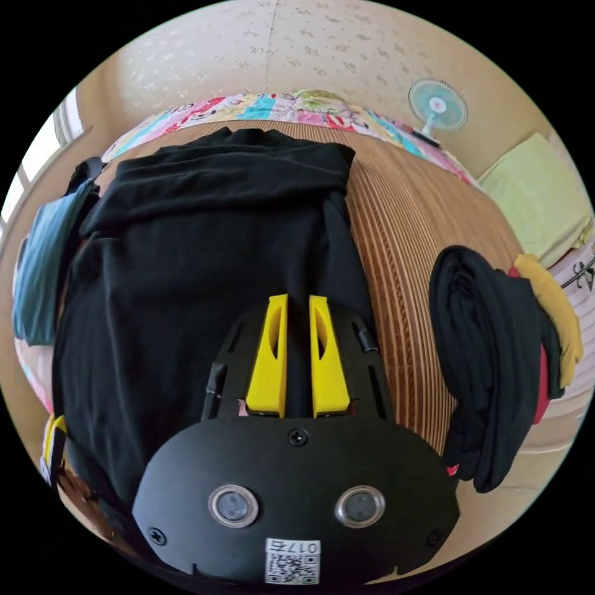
I'd like the distance from the camera to point (397,404).
(1) 225 mm
(2) 155 mm
(3) 325 mm
(4) 107 mm
2
Point (365,205) and point (439,269): which is further from the camera?
(1) point (439,269)
(2) point (365,205)
2
Pick the farther one: point (427,262) or point (422,359).
(1) point (427,262)
(2) point (422,359)
1
From the camera, how far is point (378,226)?
(1) 117 mm
(2) 244 mm
2
How far is point (392,371) from where the picture was taken?
(1) 170 mm
(2) 94 mm
1
